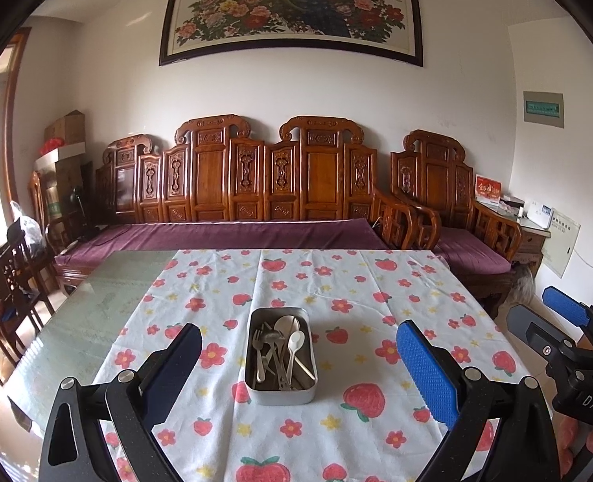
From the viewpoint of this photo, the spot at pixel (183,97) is 131 cm away.
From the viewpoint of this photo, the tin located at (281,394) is 33 cm away.
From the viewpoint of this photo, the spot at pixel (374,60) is 123 cm away.
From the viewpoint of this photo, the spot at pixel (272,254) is 85 cm away.
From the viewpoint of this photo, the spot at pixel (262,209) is 149 cm away.
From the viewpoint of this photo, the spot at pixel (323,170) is 144 cm away.
